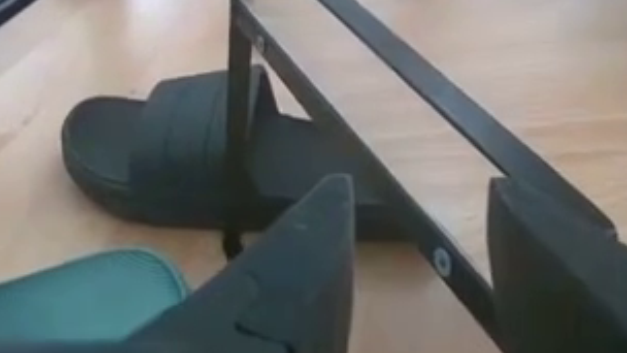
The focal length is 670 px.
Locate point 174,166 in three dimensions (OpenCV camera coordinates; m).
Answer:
(-0.074, -0.006, 0.368)

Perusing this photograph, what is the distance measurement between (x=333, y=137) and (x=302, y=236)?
140 millimetres

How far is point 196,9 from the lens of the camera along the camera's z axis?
2.041 feet

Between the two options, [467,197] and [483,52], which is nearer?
[467,197]

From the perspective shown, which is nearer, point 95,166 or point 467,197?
point 467,197

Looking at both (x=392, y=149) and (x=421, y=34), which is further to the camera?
(x=421, y=34)

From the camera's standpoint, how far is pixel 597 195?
0.192m

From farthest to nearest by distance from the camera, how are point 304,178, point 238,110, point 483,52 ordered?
point 304,178, point 238,110, point 483,52

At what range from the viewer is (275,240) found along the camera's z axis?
8.2cm

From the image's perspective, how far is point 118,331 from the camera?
28.9cm

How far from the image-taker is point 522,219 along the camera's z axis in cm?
8.9

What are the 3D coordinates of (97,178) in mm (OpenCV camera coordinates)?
(-119, 0, 384)

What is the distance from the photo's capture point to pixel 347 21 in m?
0.200

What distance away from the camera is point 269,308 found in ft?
0.219

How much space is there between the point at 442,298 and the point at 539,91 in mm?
148

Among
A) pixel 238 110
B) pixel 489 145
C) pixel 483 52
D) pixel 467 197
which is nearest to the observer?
pixel 489 145

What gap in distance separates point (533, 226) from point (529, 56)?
19.3cm

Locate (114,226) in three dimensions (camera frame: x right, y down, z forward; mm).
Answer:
(-109, 26, 382)

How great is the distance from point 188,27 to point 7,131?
19.5 centimetres

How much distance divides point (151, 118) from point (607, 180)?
0.259 meters

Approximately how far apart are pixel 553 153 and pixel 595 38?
10.2 cm

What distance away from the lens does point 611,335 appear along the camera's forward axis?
66mm

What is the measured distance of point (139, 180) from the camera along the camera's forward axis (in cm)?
37.3
